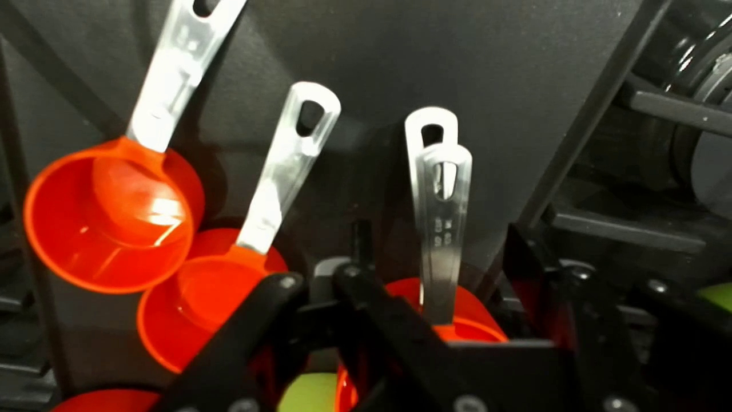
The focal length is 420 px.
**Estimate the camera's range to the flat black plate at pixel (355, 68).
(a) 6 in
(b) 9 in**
(a) 6 in

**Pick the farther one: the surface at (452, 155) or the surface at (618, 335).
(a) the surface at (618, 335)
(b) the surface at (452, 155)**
(b) the surface at (452, 155)

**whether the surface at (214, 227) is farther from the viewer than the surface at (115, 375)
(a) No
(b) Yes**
(a) No

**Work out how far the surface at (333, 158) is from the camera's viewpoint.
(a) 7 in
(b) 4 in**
(a) 7 in

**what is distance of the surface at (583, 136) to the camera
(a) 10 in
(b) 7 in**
(b) 7 in

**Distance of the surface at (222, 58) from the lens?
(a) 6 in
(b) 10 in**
(a) 6 in

